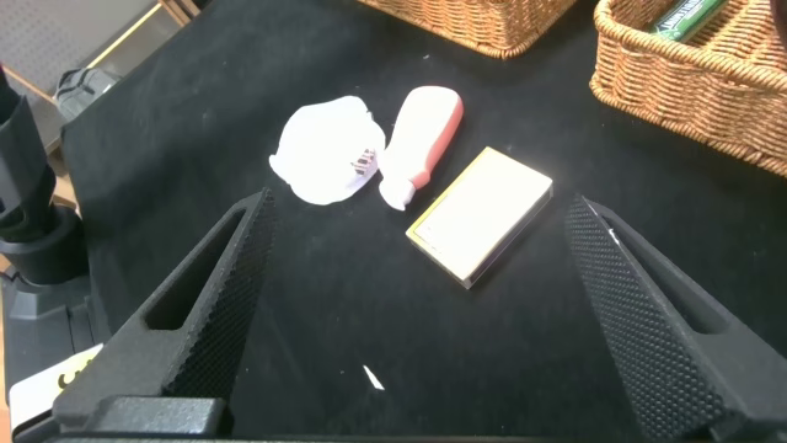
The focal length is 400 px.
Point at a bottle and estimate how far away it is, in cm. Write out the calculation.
Position in the image: (431, 115)
Edges: (392, 134), (439, 157)
Size in pixels = sqrt((439 - 392)^2 + (157 - 134)^2) = 52 px
Real size ≈ 4.6 cm
Depth = focal length * real size / size in pixels = 400 * 4.6 / 52 = 35.4 cm
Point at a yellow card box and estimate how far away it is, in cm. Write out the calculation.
Position in the image: (474, 220)
Edges: (436, 262), (523, 165)
Size in pixels = sqrt((523 - 436)^2 + (262 - 165)^2) = 130 px
Real size ≈ 9.6 cm
Depth = focal length * real size / size in pixels = 400 * 9.6 / 130 = 29.5 cm
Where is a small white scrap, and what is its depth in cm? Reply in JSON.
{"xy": [373, 379], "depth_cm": 27.8}
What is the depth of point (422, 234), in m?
0.299
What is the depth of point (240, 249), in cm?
10.1
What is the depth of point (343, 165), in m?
0.348
